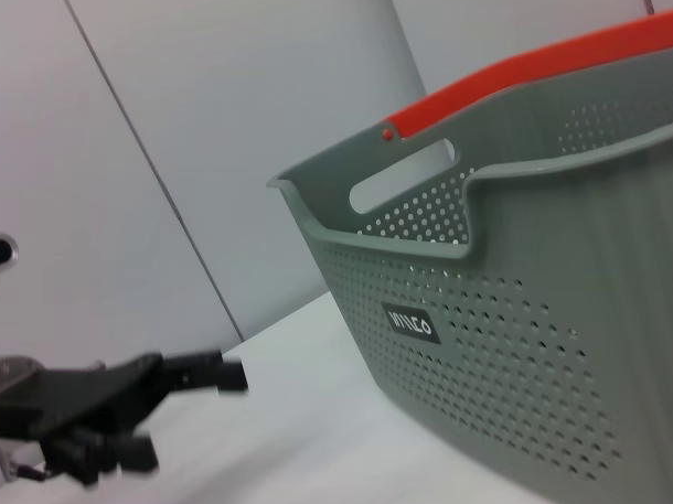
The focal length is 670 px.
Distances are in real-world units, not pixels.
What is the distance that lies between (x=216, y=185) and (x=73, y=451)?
43.5 cm

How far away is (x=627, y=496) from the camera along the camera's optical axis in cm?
29.2

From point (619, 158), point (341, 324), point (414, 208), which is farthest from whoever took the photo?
point (341, 324)

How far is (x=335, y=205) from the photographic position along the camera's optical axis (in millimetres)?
539

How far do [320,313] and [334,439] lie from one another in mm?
276

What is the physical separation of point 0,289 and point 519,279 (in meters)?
0.609

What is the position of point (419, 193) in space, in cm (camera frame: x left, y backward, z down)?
(-7.2, -57.9, -5.1)

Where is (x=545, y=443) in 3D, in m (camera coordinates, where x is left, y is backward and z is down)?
(-0.101, -0.325, 0.093)

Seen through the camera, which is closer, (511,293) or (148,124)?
(511,293)

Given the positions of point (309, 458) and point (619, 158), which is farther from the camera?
point (309, 458)

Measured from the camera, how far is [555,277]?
0.835 ft

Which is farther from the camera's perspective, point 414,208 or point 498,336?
point 414,208

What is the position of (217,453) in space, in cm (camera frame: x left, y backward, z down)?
(10.0, -57.0, 17.1)

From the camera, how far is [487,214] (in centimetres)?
26.3

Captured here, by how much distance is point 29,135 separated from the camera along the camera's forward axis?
70.1 cm

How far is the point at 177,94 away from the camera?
75.6 cm

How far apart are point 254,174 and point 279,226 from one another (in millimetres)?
71

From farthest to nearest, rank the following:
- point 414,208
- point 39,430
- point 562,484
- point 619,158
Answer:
point 414,208 → point 39,430 → point 562,484 → point 619,158

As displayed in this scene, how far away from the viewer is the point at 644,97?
477 millimetres

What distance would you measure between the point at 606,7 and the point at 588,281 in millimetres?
364

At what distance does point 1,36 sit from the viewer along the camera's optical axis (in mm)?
681

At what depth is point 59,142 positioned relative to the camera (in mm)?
713

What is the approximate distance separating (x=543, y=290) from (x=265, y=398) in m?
0.414
